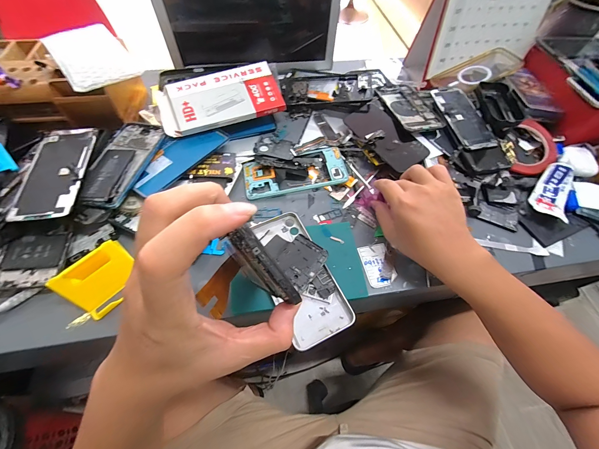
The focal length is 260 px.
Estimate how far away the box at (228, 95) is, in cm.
44.5
